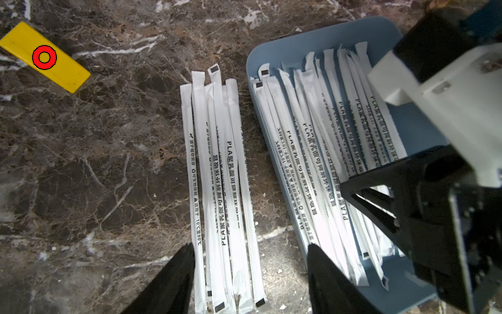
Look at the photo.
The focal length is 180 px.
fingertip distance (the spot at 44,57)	25.8 cm
